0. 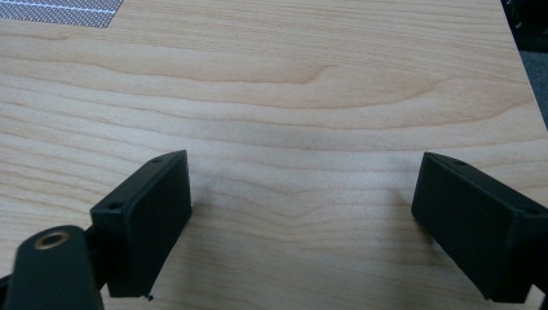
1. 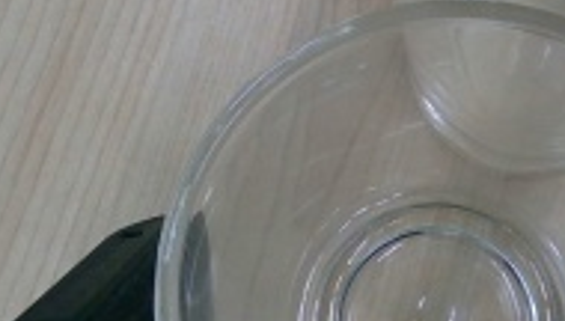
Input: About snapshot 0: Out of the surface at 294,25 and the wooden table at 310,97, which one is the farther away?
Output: surface at 294,25
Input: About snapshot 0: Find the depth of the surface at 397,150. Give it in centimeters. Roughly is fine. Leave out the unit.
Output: 15
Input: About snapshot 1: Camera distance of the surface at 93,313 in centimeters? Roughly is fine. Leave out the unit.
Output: 7
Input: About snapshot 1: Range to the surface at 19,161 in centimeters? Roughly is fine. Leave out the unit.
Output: 19
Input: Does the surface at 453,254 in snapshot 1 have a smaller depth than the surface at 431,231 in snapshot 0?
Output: No
